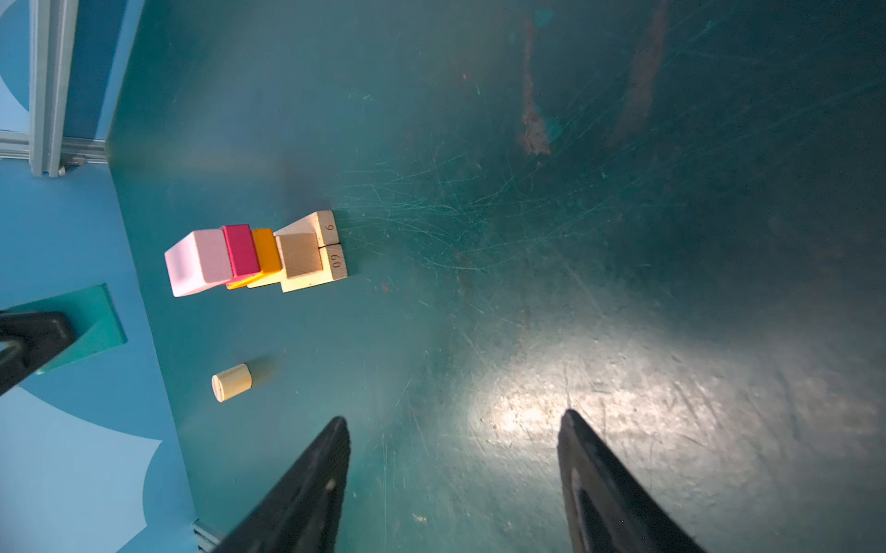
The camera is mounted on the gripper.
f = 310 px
### If the two objects were actually the same size, which would look smaller in the image, the tan cylinder at <231, 381> or the teal cube at <81, 326>?
(A) the teal cube (B) the tan cylinder
B

### Pulled directly away from the camera, would the tan block at <299, 256> lead the way ahead of the tan cylinder at <231, 381>?
(A) yes (B) no
B

### If a depth cutoff kept only the closer of the tan block at <299, 256> and the teal cube at <81, 326>, would the tan block at <299, 256> be cut out?
(A) no (B) yes
B

### If a detector's box slid from the teal cube at <81, 326> onto the tan block at <299, 256> by mistake, did it slide left or right?
(A) left (B) right
B

### Turn the image a quarter turn counterclockwise. Which of the tan cylinder at <231, 381> or the tan block at <299, 256> would then be further left?
(A) the tan cylinder (B) the tan block
B

